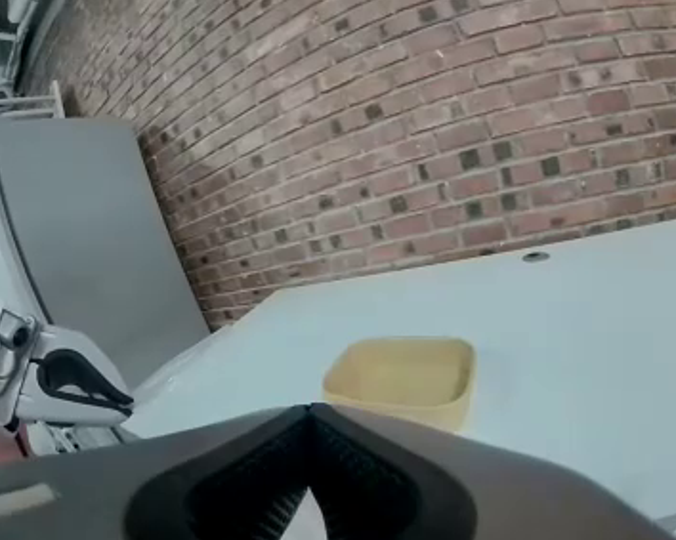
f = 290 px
**please estimate depth for pixel x=247, y=44**
66.8 cm

**please estimate depth for pixel x=470, y=94**
55.5 cm

**please estimate depth for pixel x=394, y=62**
58.1 cm

**please estimate depth for pixel x=392, y=411**
26.4 cm

**please estimate depth for pixel x=585, y=270**
43.8 cm

**please estimate depth for pixel x=459, y=249**
69.1 cm

